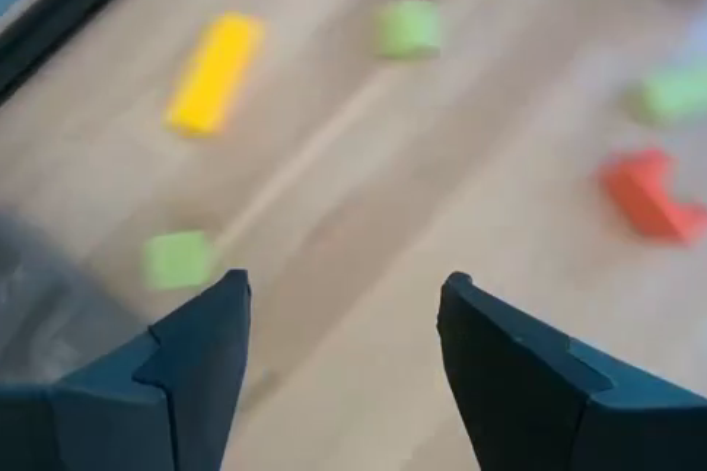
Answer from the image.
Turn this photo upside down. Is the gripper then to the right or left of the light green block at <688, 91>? right
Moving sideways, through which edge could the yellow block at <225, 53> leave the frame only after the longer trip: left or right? right
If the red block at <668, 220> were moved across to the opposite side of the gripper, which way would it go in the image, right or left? left
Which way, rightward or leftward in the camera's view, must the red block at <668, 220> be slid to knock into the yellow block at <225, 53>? leftward
